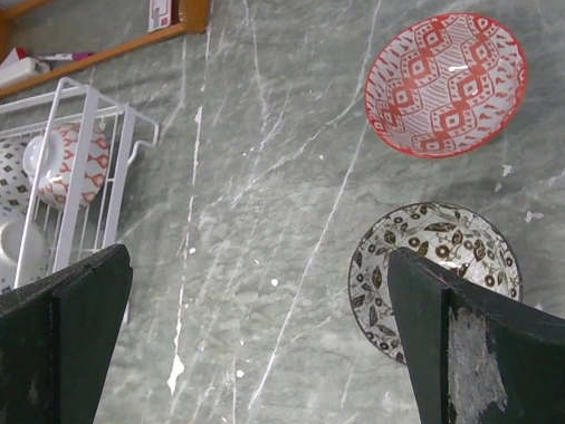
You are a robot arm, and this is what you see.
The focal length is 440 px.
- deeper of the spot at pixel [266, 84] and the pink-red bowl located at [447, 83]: the spot at pixel [266, 84]
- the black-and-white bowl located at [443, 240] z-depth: 0.345m
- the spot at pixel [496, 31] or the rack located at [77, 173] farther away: the rack located at [77, 173]
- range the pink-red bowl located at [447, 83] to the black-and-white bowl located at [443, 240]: 0.138m
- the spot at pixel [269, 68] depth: 0.490m
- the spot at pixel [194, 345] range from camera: 0.462m
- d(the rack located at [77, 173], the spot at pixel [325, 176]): 0.257m
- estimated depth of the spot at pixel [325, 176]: 0.429m
